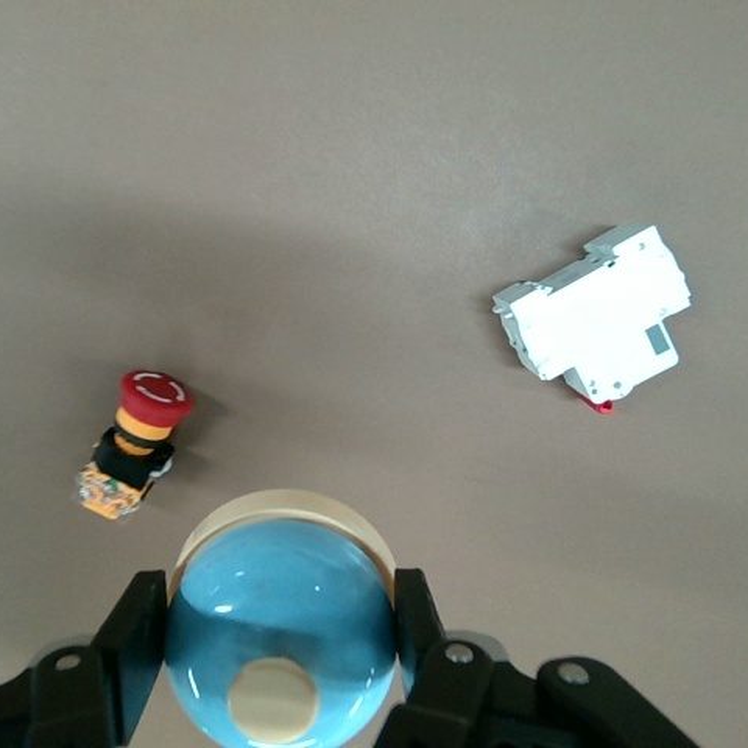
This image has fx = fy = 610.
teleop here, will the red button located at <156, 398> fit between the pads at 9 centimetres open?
yes

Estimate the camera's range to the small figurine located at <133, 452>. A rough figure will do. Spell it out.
thirty-two centimetres

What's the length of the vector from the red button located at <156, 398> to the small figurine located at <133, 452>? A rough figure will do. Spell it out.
three centimetres

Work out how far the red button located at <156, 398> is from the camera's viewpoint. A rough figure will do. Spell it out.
thirty centimetres

